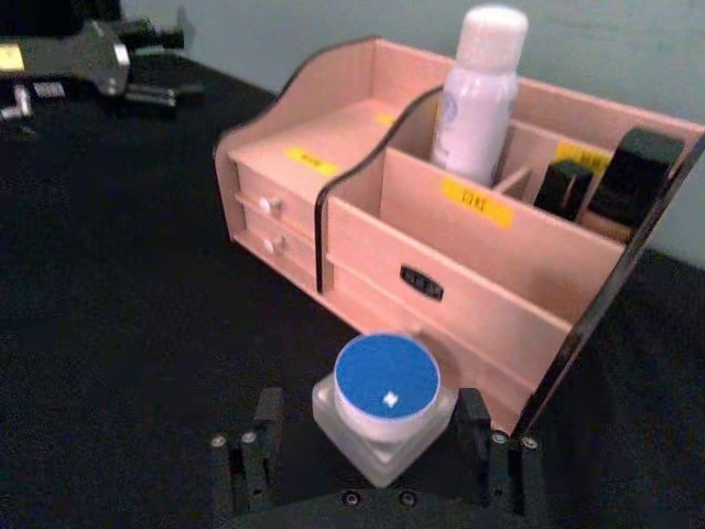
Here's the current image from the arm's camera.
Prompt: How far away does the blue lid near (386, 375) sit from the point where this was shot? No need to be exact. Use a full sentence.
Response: The camera sees the blue lid near (386, 375) at a depth of 218 mm.

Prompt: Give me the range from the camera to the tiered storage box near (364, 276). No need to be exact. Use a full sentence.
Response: The camera is separated from the tiered storage box near (364, 276) by 288 mm.

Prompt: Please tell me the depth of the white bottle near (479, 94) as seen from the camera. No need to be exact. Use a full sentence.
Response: Along the camera's viewing axis, the white bottle near (479, 94) is 251 mm out.

